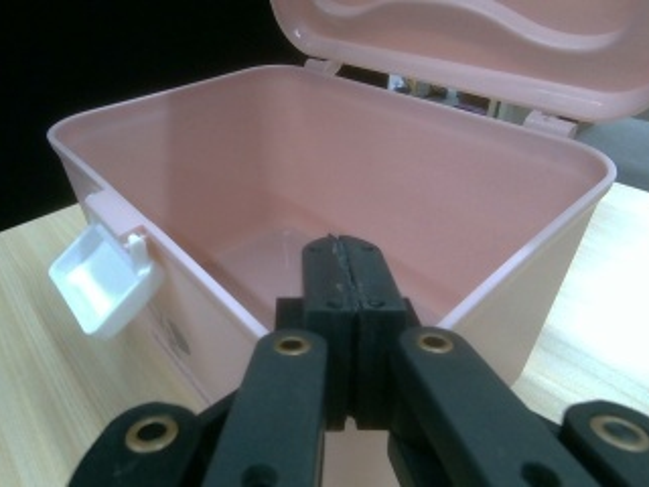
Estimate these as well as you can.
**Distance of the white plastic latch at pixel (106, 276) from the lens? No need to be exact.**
15 cm

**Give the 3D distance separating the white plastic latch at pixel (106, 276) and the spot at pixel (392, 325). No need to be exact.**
11 cm

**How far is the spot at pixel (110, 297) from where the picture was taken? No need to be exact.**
14 cm

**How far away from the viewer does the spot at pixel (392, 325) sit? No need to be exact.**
8 cm

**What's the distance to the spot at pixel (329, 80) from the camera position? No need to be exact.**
28 cm

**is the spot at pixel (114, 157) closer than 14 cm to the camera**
Nope

